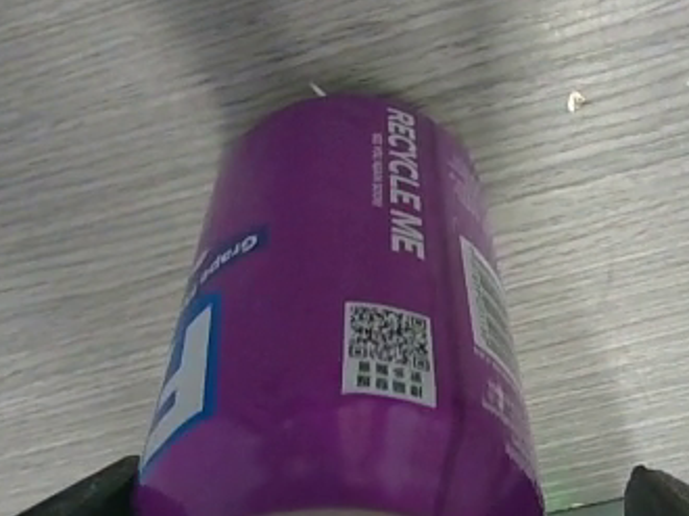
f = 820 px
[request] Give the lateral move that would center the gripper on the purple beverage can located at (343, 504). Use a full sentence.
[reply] The sideways correction needed to align the end effector with the purple beverage can is 0.005 m left.
